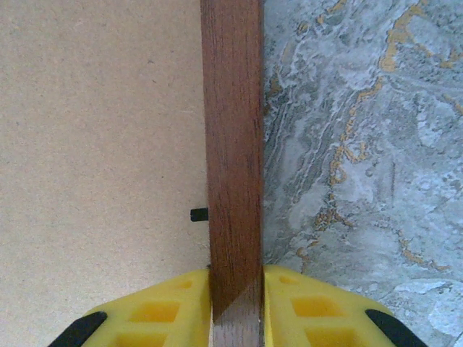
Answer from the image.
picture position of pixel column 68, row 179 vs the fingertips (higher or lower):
higher
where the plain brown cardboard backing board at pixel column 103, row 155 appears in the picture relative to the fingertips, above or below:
above
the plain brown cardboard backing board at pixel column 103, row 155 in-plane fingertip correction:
0.047 m left and 0.035 m up
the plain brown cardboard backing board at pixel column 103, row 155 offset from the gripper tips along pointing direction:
0.024 m
